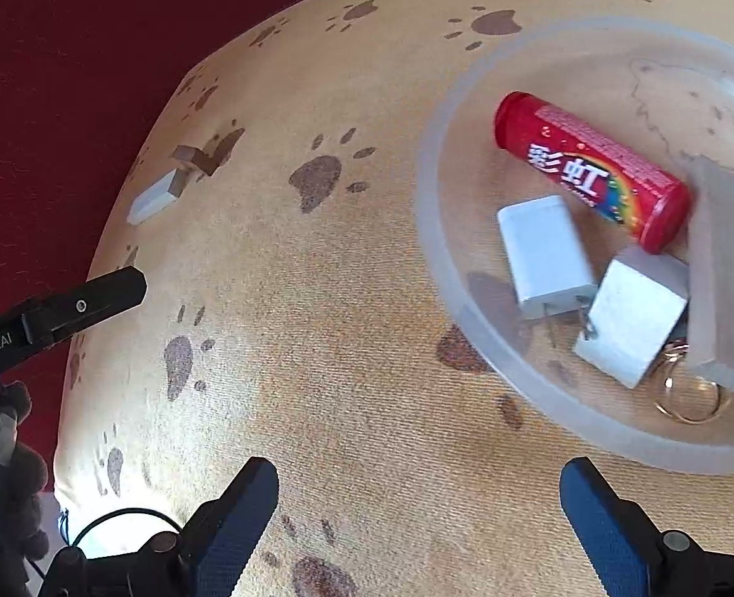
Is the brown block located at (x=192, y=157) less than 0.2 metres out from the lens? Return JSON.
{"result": false}
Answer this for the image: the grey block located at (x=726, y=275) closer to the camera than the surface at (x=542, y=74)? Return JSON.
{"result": true}
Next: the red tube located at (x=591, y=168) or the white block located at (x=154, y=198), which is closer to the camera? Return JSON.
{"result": "red tube"}
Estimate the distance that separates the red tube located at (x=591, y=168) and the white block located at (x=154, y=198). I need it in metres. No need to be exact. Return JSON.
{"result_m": 0.37}
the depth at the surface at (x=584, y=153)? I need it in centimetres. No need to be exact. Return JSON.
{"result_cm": 12}
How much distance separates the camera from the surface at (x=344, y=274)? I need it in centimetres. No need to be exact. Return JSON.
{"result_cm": 20}
